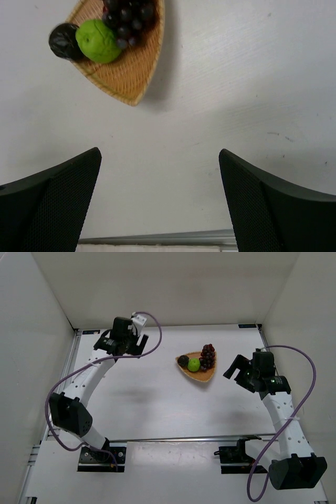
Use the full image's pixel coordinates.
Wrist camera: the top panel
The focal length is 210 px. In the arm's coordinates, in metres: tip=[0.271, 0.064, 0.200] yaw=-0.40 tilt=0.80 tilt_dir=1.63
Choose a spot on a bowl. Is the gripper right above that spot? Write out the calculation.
Bowl: pixel (131, 73)
Spot straight below the gripper: (215, 119)
Offset right in the picture ~ -0.138 m
Offset up in the picture ~ 0.071 m
Picture right, in the arm's axes = (cos(yaw), sin(yaw)) = (cos(-0.40), sin(-0.40)) = (0.921, -0.389)
Picture up, in the arm's axes = (-sin(yaw), cos(yaw)) = (0.389, 0.921)
Move = offset right * picture right + offset up * picture up = -0.138 * (0.921, -0.389) + 0.071 * (0.389, 0.921) = (-0.099, 0.119) m
New position = tip + move = (0.271, 0.064) + (-0.099, 0.119) = (0.172, 0.183) m
Distance to move = sqrt((-0.099)**2 + 0.119**2) = 0.155 m
Lined up (within 0.02 m)? 0.155 >= 0.02, so no
